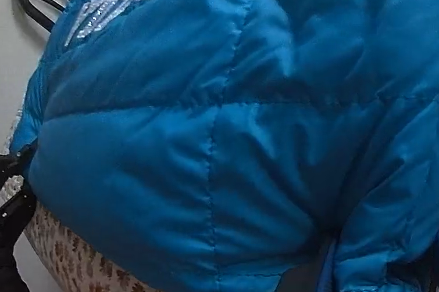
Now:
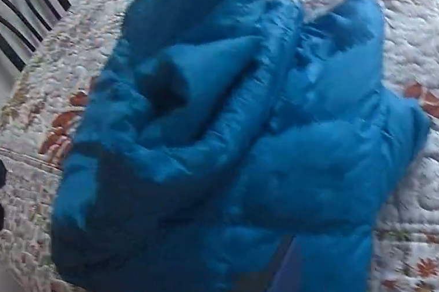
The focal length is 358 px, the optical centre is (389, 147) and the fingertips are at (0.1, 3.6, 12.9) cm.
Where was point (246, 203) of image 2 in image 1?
[237, 69]
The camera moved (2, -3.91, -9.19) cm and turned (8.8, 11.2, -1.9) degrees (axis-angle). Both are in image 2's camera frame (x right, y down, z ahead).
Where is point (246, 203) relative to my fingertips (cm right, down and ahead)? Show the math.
Same point in image 1: (237, 69)
Lens distortion: too large to triangulate
Estimated depth ~ 17.1 cm
Right of the camera ~ -7.3 cm
Down from the camera ~ 2.9 cm
From the fingertips = (right, down, depth) - fingertips = (-7.3, 2.9, 17.1) - (0.1, 3.6, 12.9) = (-7.4, -0.7, 4.2) cm
Between the fingers? no
